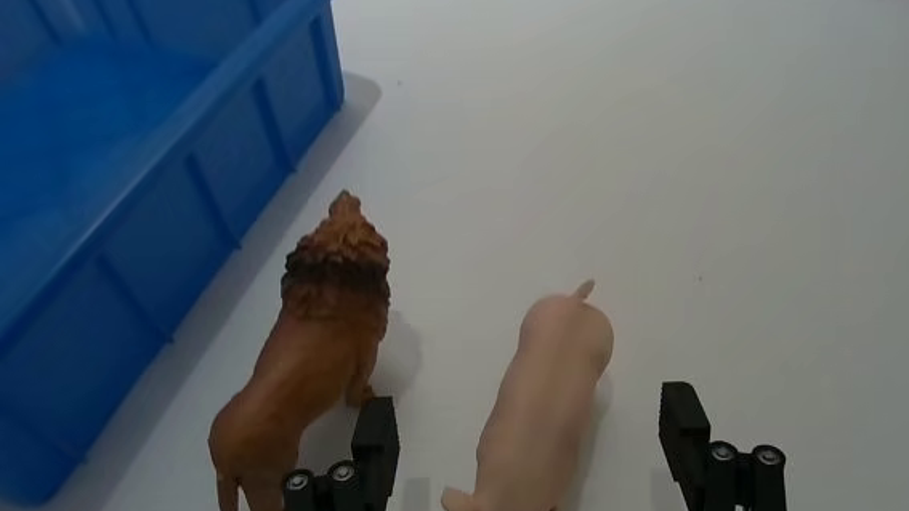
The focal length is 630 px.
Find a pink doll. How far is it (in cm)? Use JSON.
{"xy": [555, 343], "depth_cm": 19.9}
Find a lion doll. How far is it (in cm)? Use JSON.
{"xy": [311, 343], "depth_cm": 17.7}
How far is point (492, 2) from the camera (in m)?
0.390
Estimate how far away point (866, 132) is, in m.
0.328
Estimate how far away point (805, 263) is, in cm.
27.1
